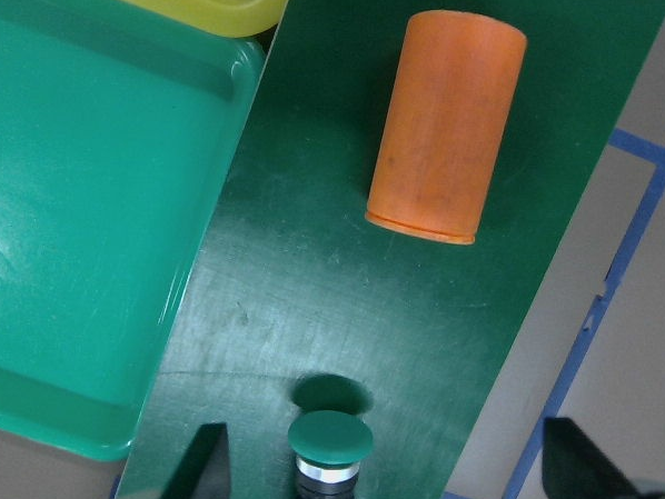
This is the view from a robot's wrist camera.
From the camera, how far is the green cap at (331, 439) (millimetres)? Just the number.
226

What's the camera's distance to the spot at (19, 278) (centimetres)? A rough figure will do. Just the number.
29

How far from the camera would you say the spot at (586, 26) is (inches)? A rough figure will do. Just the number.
8

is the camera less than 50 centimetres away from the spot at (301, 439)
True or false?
True

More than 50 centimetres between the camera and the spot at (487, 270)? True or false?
False

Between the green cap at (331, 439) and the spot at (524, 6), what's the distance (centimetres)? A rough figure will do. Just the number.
20

